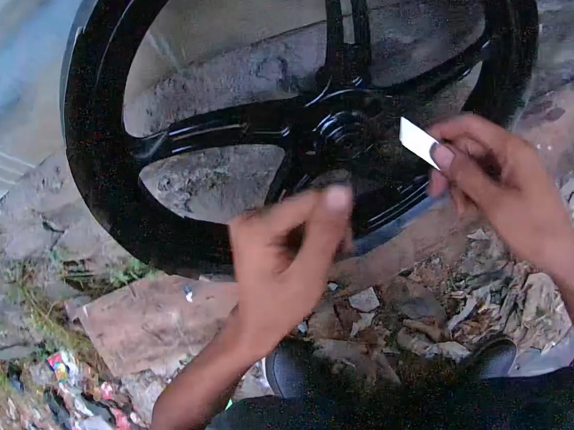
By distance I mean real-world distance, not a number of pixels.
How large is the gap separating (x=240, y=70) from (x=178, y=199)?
0.244 meters

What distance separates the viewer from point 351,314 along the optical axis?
0.564m

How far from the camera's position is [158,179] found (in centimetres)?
44.0

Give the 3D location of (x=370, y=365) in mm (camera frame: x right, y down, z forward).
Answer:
(148, 299, 540)

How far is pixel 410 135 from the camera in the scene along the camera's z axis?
0.216 meters

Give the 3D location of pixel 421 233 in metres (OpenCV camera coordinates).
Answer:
(0.243, 0.037, 0.528)

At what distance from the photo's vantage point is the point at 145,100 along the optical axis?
1.075 ft

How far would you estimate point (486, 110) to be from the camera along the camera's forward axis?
290 millimetres

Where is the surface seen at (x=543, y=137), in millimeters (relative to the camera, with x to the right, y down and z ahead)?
(542, -159, 481)

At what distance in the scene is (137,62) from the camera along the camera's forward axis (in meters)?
0.309

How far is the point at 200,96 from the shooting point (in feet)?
1.080

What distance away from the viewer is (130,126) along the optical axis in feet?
1.094

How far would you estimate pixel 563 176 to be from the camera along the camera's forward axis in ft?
1.637

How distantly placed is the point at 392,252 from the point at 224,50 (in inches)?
17.03

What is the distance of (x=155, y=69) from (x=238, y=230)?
242 millimetres
